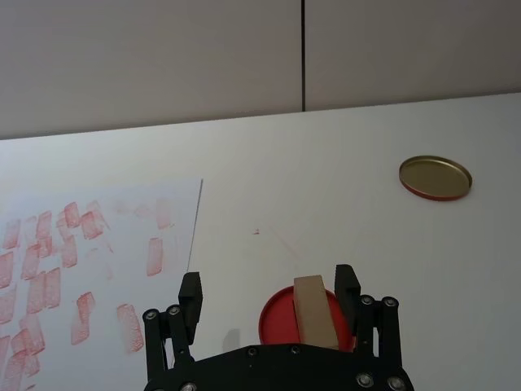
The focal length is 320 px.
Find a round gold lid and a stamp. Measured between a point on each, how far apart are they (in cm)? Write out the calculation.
Round gold lid: pixel (435, 176), depth: about 32.3 cm
Stamp: pixel (315, 313), depth: about 18.6 cm
Difference in the image plane: about 17.1 cm
Depth difference = 32.3 - 18.6 = 13.7 cm
Total distance = sqrt(difference in the image plane^2 + depth difference^2) = sqrt(17.1^2 + 13.7^2) = 21.9 cm
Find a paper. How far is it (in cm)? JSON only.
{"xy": [114, 244], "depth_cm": 29.8}
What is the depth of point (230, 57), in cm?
38.9
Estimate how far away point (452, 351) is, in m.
0.208
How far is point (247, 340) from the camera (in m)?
0.227
